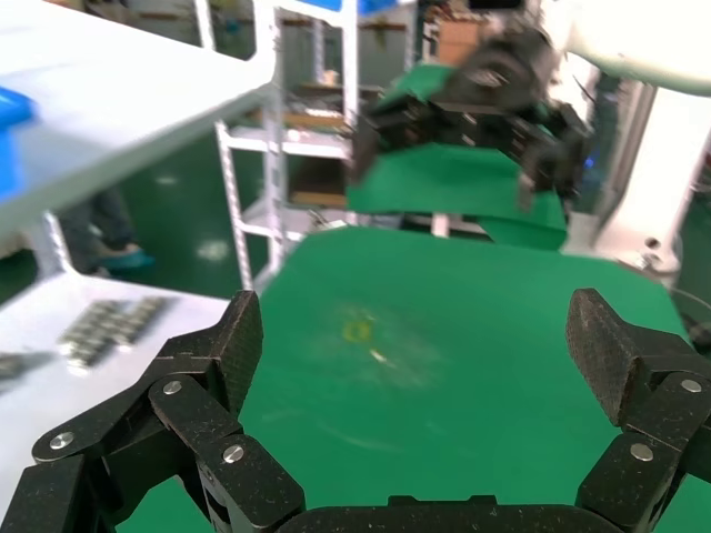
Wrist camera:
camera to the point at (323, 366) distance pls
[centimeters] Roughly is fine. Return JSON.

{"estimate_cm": 57}

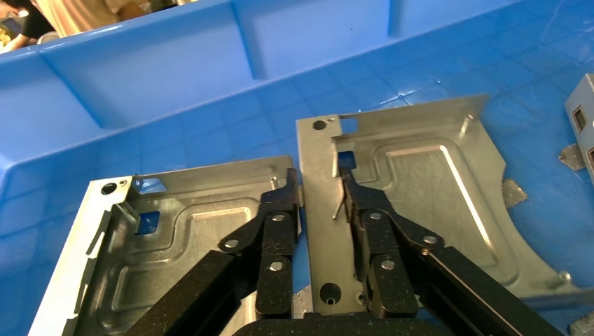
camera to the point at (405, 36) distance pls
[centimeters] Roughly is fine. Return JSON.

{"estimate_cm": 26}

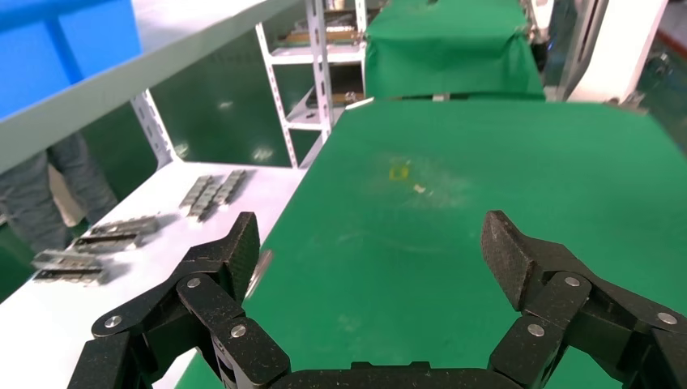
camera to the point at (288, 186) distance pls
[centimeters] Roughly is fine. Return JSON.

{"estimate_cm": 77}

